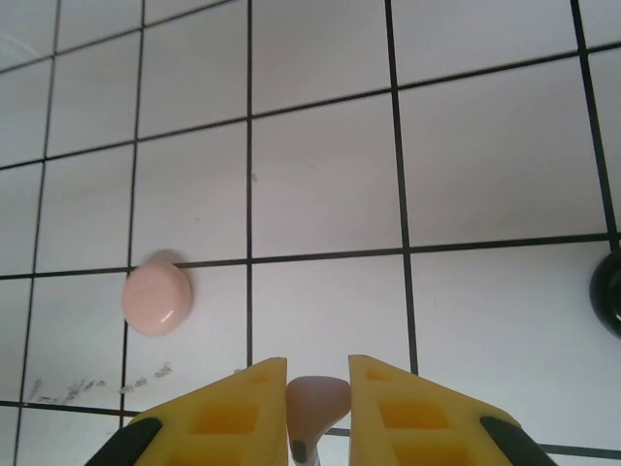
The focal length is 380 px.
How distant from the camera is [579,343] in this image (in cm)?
18.4

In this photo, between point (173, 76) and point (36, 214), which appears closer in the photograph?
point (173, 76)

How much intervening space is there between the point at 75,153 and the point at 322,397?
324 mm

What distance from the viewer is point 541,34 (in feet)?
0.69

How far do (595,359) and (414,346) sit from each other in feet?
0.27

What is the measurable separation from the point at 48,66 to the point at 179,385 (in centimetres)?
31.3

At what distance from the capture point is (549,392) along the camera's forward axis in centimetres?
18.5

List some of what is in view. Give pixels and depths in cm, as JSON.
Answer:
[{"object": "pale earbud", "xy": [315, 400], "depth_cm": 9.2}]

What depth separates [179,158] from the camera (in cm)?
28.2

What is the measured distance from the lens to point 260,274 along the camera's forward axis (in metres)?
0.25

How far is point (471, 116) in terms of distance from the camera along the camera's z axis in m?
0.22

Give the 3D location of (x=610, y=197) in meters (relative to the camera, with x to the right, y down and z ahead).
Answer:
(0.150, -0.020, 0.189)

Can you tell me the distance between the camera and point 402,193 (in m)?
0.22

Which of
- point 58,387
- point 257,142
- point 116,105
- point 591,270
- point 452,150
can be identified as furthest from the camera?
point 116,105

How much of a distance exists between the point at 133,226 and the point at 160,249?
3.3 cm

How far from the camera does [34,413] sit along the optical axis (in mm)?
290

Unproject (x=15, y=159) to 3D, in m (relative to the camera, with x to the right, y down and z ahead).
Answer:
(-0.267, -0.070, 0.343)

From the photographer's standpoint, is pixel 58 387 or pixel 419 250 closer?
pixel 419 250
